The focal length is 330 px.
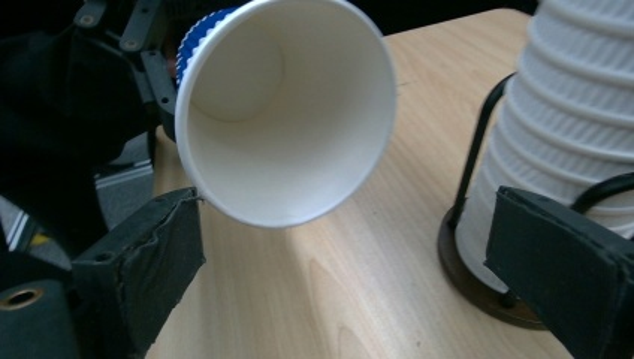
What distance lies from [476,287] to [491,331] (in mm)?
27

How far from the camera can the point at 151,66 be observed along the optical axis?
143 millimetres

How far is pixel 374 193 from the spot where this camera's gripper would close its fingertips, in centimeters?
19.0

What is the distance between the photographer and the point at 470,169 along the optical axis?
0.680ft

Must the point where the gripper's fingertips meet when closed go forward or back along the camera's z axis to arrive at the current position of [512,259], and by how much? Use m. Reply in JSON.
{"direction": "back", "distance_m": 0.031}

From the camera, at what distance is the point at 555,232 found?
0.227ft

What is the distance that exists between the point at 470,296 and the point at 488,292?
1.2 centimetres

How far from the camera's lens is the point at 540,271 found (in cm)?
7.4

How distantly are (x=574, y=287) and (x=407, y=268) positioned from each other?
18.2cm

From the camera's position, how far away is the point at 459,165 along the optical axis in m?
0.31

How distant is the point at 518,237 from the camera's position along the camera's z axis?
0.259 ft

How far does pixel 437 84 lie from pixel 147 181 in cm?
114.7

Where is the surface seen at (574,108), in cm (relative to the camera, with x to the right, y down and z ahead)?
(9.6, -2.6, 12.0)

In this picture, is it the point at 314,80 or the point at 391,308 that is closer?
the point at 314,80

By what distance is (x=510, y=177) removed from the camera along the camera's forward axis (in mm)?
160

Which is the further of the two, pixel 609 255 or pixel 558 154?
pixel 558 154

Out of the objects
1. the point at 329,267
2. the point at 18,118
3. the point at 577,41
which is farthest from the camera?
the point at 18,118

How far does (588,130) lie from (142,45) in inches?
7.39

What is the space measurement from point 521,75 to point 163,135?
381 mm

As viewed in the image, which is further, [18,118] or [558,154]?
[18,118]

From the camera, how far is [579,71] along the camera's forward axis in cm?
11.4

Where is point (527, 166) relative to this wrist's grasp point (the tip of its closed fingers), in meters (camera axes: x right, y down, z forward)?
(0.089, -0.012, 0.037)

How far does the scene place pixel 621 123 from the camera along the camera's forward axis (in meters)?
0.11

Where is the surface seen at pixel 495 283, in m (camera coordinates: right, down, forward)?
(0.114, 0.067, 0.206)

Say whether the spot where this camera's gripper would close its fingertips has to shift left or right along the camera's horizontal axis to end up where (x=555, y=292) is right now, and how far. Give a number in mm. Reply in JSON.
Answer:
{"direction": "right", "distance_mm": 43}

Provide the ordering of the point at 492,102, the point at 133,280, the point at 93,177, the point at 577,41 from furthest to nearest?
the point at 93,177 > the point at 492,102 > the point at 577,41 > the point at 133,280

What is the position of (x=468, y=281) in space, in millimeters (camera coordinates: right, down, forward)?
(103, 69, 218)
